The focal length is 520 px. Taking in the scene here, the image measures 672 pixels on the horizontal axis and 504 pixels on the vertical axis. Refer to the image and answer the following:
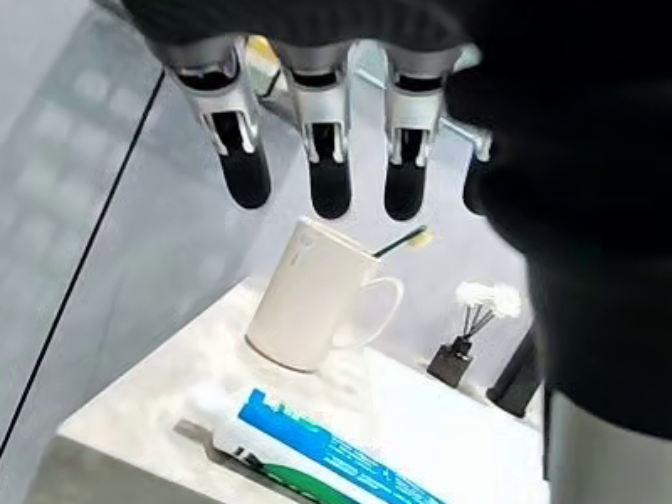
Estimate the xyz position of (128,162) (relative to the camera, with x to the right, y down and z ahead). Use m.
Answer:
(-0.257, -0.110, 0.721)

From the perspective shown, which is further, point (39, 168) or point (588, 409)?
point (39, 168)

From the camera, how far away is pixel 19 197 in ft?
2.383

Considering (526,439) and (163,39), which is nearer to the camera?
(163,39)

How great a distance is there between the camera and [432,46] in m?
0.081

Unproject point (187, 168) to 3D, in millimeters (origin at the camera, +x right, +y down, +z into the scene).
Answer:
(-186, -103, 719)

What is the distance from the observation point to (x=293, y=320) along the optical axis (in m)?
0.434

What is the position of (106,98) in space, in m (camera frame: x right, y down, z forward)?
(-0.276, -0.185, 0.714)

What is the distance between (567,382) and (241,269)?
661 millimetres

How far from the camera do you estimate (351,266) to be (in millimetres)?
434

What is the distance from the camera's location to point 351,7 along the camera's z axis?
2.98 inches

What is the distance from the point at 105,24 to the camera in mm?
707

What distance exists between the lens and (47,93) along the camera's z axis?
716mm

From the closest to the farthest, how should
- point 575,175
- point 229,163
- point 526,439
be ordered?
point 575,175 → point 229,163 → point 526,439

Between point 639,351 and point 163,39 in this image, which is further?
point 163,39

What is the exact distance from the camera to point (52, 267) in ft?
2.403

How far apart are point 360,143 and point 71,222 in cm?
38.1

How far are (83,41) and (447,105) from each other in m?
0.742

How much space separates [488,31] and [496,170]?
0.019 m

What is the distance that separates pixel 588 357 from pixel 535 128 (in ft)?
0.129

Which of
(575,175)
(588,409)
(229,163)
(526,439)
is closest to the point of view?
(575,175)

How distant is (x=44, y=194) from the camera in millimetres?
725

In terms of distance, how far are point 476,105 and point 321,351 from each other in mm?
388
